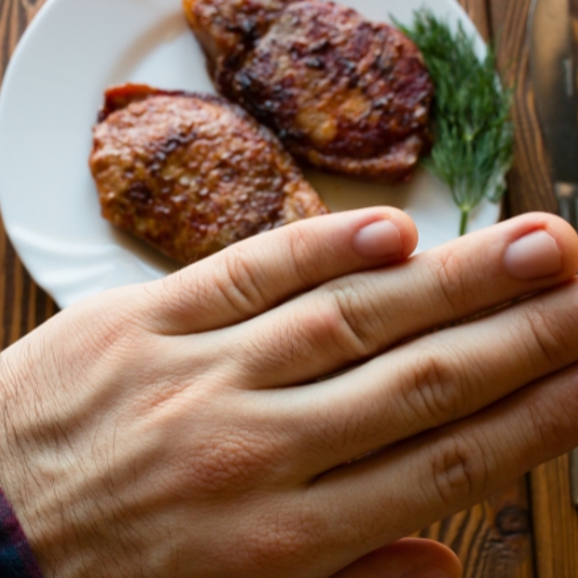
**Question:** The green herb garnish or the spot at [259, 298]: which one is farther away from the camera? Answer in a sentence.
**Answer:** The green herb garnish is the more distant one.

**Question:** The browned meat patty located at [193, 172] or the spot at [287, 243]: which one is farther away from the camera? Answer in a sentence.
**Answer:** The browned meat patty located at [193, 172] is the more distant one.

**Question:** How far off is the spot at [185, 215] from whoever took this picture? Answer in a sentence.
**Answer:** The depth is 41.8 cm.

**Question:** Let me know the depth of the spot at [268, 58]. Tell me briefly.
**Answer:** 43.8 cm or so.

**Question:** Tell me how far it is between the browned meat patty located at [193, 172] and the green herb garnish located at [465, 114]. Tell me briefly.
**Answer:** 11.9 cm or so.

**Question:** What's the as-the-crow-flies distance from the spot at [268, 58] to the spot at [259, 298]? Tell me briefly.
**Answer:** Roughly 15.1 cm in a straight line.

